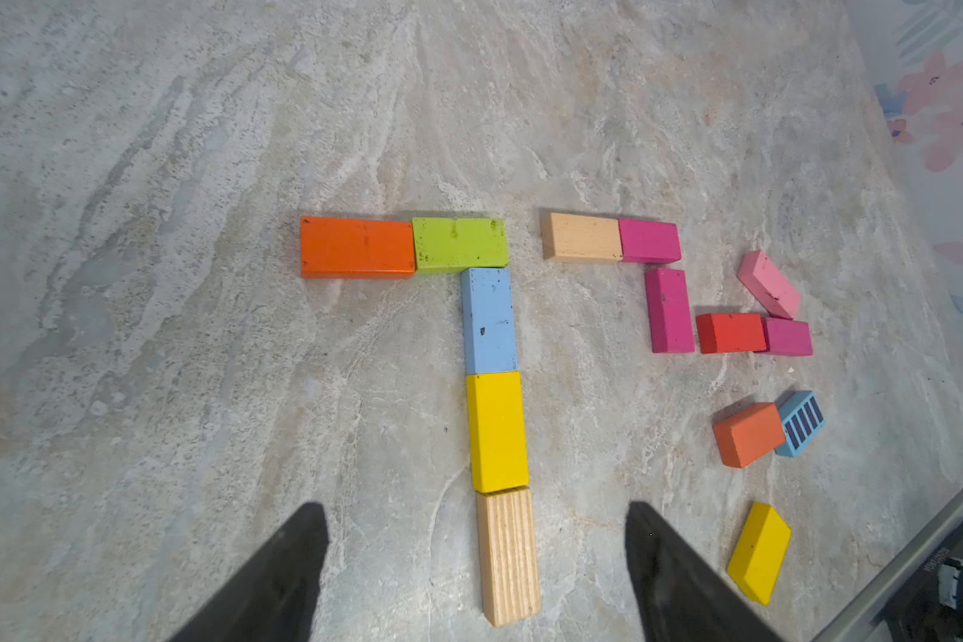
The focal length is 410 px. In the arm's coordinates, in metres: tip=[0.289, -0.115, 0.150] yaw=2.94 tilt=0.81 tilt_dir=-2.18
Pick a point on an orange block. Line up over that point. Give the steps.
Orange block: pixel (346, 247)
Where the gripper would land: (378, 452)
Gap right in the image ≈ -0.026 m
Gap up in the image ≈ 0.101 m
Image right, in the arm's axes = (cos(yaw), sin(yaw)) = (cos(2.94), sin(2.94)) = (-0.980, 0.200)
Image up, in the arm's axes = (-sin(yaw), cos(yaw)) = (-0.200, -0.980)
Move = gap right * image right + gap up * image up = -0.026 * (-0.980, 0.200) + 0.101 * (-0.200, -0.980) = (0.005, -0.104) m
Target = tip + move = (0.289, -0.115) + (0.005, -0.104) = (0.294, -0.219) m
Distance to move = sqrt(0.005^2 + (-0.104)^2) = 0.104 m
Lined up already (within 0.02 m)? 0.104 >= 0.02, so no
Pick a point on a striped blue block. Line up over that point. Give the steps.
Striped blue block: pixel (800, 414)
Where the gripper would land: (378, 452)
Gap right in the image ≈ 0.346 m
Gap up in the image ≈ 0.013 m
Image right, in the arm's axes = (cos(yaw), sin(yaw)) = (cos(2.94), sin(2.94)) = (-0.980, 0.200)
Image up, in the arm's axes = (-sin(yaw), cos(yaw)) = (-0.200, -0.980)
Move = gap right * image right + gap up * image up = 0.346 * (-0.980, 0.200) + 0.013 * (-0.200, -0.980) = (-0.342, 0.056) m
Target = tip + move = (0.289, -0.115) + (-0.342, 0.056) = (-0.053, -0.059) m
Distance to move = sqrt((-0.342)^2 + 0.056^2) = 0.347 m
Lined up already (within 0.02 m)? 0.347 >= 0.02, so no
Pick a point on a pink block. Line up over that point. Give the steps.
Pink block: pixel (760, 275)
Where the gripper would land: (378, 452)
Gap right in the image ≈ 0.319 m
Gap up in the image ≈ 0.122 m
Image right, in the arm's axes = (cos(yaw), sin(yaw)) = (cos(2.94), sin(2.94)) = (-0.980, 0.200)
Image up, in the arm's axes = (-sin(yaw), cos(yaw)) = (-0.200, -0.980)
Move = gap right * image right + gap up * image up = 0.319 * (-0.980, 0.200) + 0.122 * (-0.200, -0.980) = (-0.337, -0.056) m
Target = tip + move = (0.289, -0.115) + (-0.337, -0.056) = (-0.048, -0.171) m
Distance to move = sqrt((-0.337)^2 + (-0.056)^2) = 0.342 m
Lined up already (within 0.02 m)? 0.342 >= 0.02, so no
